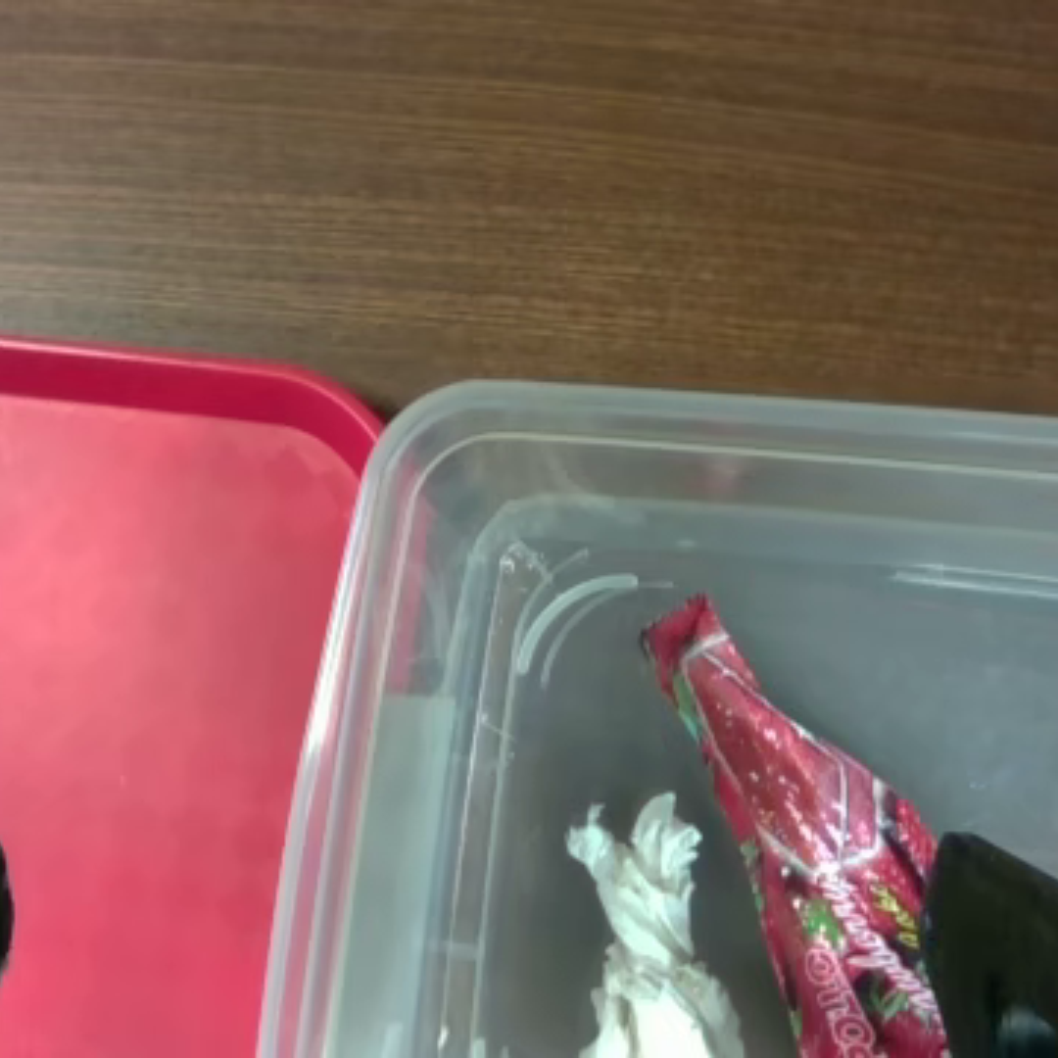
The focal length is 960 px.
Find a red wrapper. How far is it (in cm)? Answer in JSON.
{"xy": [836, 839], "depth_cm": 21.3}
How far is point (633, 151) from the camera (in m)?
0.268
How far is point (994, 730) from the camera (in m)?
0.227
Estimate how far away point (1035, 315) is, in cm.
24.6
